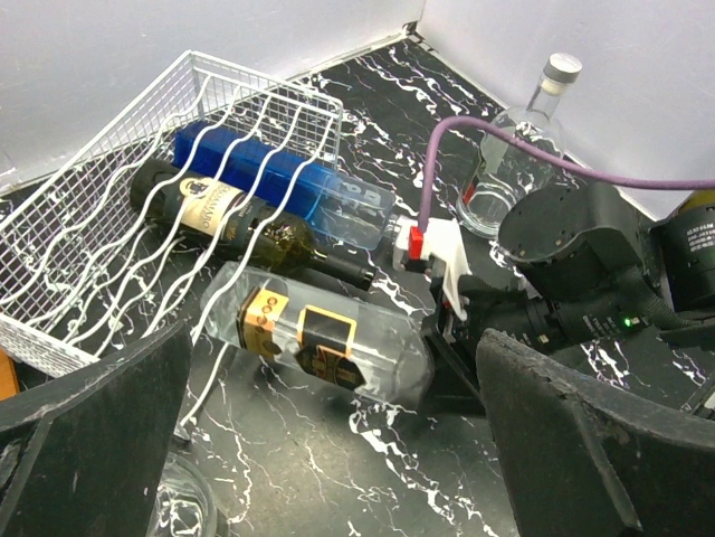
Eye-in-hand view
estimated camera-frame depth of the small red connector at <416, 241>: 13.5 in
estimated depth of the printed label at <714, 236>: 11.3 in
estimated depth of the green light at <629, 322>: 12.5 in
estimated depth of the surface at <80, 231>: 22.6 in
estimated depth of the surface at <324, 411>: 19.5 in
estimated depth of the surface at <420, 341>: 16.6 in
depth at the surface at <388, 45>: 34.9 in
